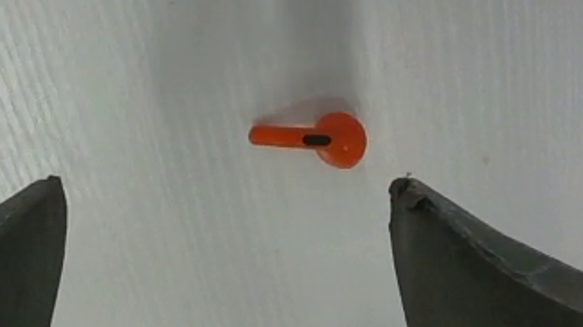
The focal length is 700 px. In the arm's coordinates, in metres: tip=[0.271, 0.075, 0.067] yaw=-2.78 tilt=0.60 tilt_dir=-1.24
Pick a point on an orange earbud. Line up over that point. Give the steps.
Orange earbud: at (312, 139)
Going straight down, the gripper lands at: (224, 115)
Offset right in the picture ≈ 0.025 m
Offset up in the picture ≈ -0.005 m
Picture right, in the arm's axes = (cos(yaw), sin(yaw)) = (cos(-2.78), sin(-2.78)) = (-0.935, -0.354)
Picture up, in the arm's axes = (-sin(yaw), cos(yaw)) = (0.354, -0.935)
Move = offset right · picture right + offset up · picture up = 0.025 · (-0.935, -0.354) + (-0.005) · (0.354, -0.935) = (-0.025, -0.004) m
Target = tip + move = (0.271, 0.075) + (-0.025, -0.004) = (0.246, 0.071) m
Length of the move = √((-0.025)² + (-0.004)²) = 0.025 m
Already lined up (within 0.02 m)? 0.025 ≥ 0.02, so no
